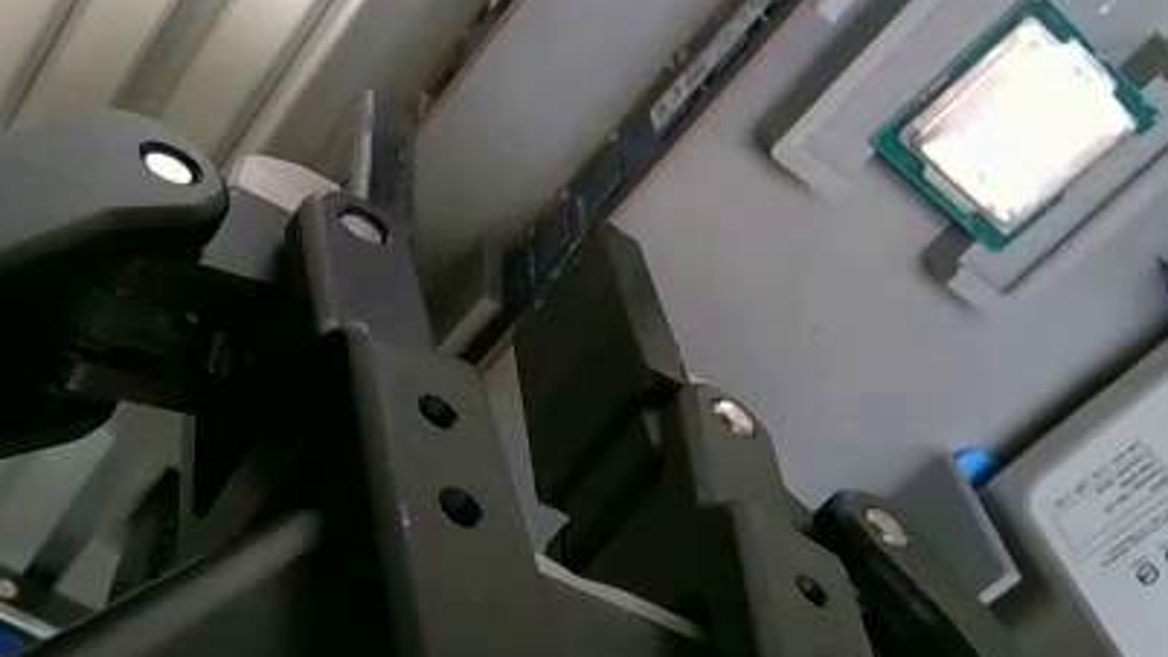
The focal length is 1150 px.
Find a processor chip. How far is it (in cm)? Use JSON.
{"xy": [1018, 120], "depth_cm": 20.5}
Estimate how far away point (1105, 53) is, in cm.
20.9
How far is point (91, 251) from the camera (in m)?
0.093
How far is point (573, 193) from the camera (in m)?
0.222
